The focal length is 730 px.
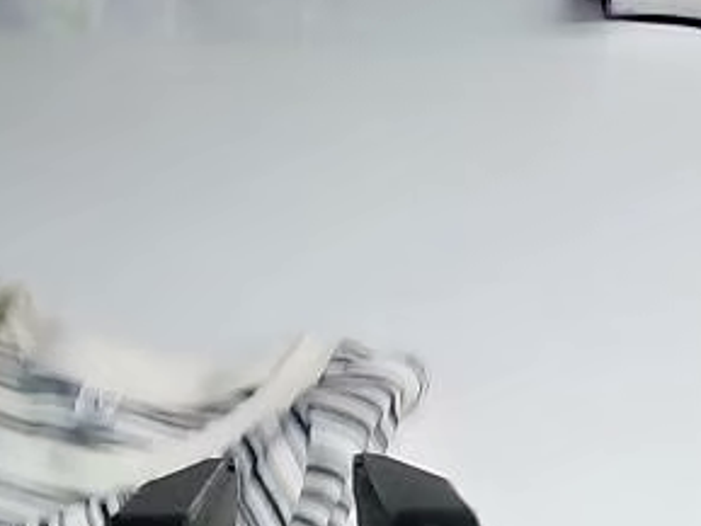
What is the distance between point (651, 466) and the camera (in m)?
0.226

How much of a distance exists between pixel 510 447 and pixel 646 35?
35.6 cm

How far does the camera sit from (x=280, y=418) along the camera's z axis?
250 mm

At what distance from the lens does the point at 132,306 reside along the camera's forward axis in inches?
12.71

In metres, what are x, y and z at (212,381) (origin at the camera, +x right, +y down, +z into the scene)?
(-0.052, 0.044, 0.272)

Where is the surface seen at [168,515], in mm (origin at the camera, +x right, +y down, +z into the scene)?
(-20, 27, 75)

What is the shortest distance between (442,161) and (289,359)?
6.75 inches

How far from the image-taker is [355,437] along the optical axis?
23.8cm

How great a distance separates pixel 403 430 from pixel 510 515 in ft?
0.158

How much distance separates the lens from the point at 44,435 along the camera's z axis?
0.844 feet

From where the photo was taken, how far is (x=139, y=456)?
0.801 ft

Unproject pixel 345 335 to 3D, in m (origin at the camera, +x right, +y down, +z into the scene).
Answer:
(-0.002, 0.029, 0.293)

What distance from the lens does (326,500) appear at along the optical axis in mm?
222

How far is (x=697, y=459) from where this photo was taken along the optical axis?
0.747ft

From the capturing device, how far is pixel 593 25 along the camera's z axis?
52.9 centimetres

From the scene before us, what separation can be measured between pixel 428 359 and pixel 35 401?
151 mm
